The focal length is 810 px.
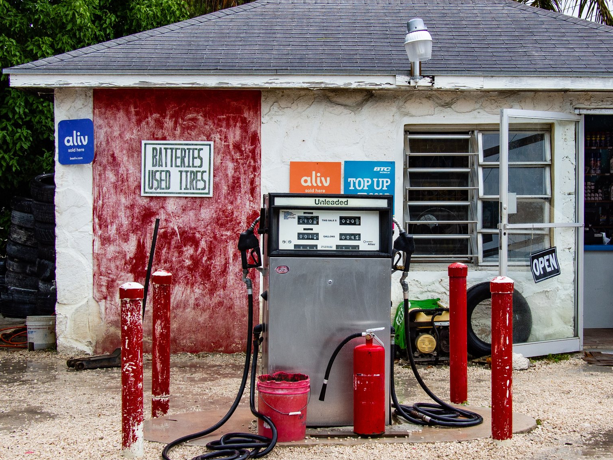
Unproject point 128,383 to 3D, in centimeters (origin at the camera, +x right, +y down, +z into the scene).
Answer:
(-109, 94, 513)

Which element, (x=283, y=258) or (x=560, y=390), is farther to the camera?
(x=560, y=390)

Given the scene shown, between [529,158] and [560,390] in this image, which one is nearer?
[560,390]

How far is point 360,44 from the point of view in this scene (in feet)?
29.8

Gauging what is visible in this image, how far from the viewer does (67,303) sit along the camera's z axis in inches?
341

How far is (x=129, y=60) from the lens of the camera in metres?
8.46

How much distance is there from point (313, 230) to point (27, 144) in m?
6.84

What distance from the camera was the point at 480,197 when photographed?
8.33m

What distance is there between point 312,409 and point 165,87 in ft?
13.3

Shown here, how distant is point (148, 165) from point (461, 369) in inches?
160

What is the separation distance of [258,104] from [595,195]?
4540mm

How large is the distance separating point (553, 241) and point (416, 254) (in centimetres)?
144

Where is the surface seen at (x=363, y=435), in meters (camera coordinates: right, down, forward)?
(0.39, 1.38, 5.48)

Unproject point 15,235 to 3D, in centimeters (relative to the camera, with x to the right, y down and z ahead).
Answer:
(-327, 5, 948)

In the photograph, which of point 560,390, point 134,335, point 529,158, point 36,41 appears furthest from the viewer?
point 36,41

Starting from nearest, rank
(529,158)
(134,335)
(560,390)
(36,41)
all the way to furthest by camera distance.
(134,335)
(560,390)
(529,158)
(36,41)

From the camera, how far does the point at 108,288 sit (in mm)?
8635

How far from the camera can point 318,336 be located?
5.51m

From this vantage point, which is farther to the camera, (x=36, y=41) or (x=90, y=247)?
(x=36, y=41)

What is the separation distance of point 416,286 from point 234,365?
2.01m

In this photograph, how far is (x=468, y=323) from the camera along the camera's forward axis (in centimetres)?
808

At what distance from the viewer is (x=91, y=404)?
22.2 ft

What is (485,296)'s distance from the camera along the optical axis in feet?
26.5
